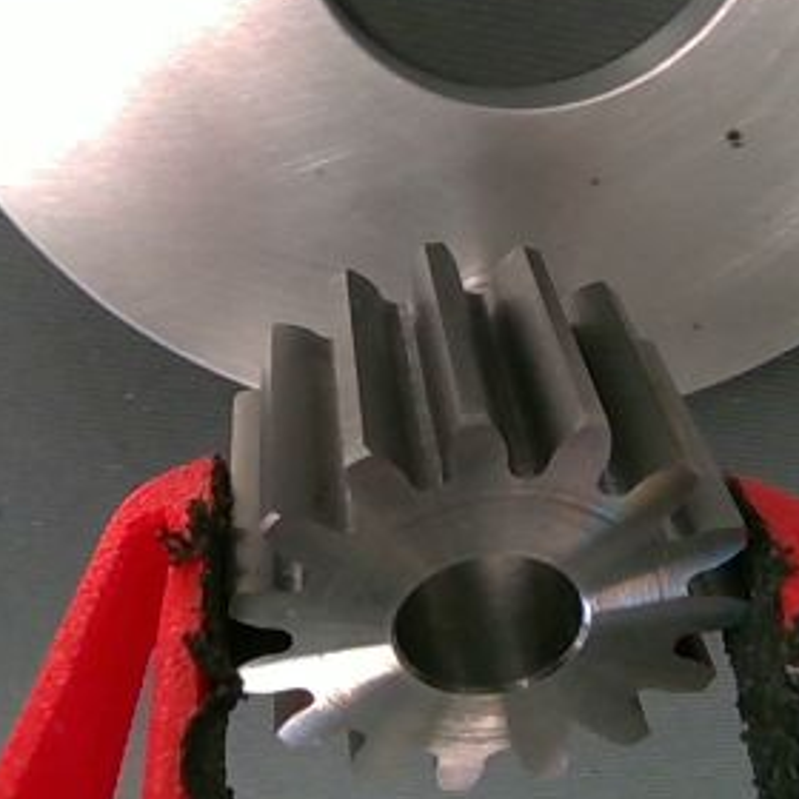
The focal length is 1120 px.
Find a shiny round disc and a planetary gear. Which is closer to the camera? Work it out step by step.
Shiny round disc: pixel (155, 92), depth ≈ 11.9 cm
Planetary gear: pixel (480, 546), depth ≈ 8.3 cm
Comparison: 8.3 < 11.9
Closer: planetary gear
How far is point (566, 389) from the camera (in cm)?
8.2
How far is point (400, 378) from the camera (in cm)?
8.9
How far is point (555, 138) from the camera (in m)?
0.12
